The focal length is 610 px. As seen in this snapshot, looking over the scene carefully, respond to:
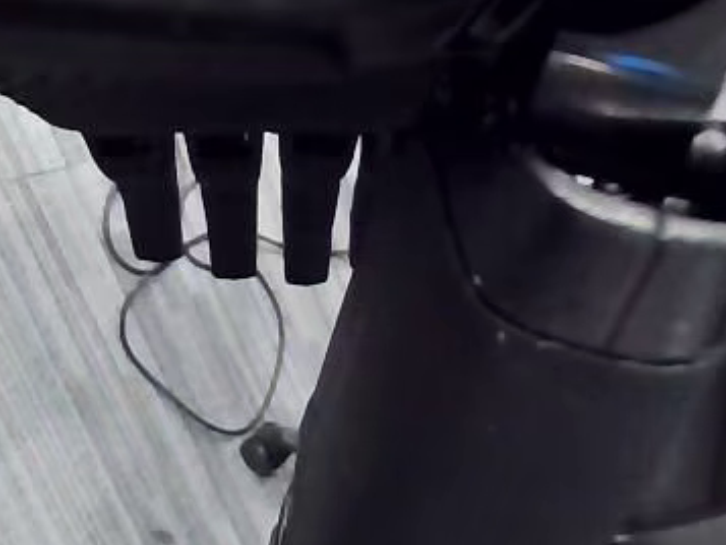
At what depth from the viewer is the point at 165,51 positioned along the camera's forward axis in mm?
54

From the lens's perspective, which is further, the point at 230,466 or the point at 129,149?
the point at 230,466

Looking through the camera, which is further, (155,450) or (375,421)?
(155,450)

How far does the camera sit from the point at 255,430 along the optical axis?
2.465ft

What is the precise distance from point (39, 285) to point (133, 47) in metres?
0.64

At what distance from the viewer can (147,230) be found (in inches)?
5.71

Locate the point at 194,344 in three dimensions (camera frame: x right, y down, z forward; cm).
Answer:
(-20.2, 8.7, 72.1)

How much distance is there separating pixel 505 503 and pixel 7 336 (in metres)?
0.63

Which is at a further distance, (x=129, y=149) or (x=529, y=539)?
(x=129, y=149)

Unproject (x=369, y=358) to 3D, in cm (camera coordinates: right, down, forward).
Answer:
(0.1, 0.9, 6.6)

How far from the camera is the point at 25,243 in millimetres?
612

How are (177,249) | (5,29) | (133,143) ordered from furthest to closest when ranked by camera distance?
(177,249) → (133,143) → (5,29)

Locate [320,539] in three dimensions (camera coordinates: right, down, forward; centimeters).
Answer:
(-0.5, 3.3, 7.3)

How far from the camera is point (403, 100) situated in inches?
2.46

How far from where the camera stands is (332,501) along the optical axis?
7.1 cm

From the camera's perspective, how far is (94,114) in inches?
2.66

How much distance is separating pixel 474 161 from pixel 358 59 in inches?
0.53

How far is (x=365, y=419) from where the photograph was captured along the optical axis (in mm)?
66

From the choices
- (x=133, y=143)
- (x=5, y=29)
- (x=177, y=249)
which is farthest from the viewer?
(x=177, y=249)

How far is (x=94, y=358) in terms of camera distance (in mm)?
631

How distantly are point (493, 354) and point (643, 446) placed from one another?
18mm

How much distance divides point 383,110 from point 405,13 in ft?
0.04
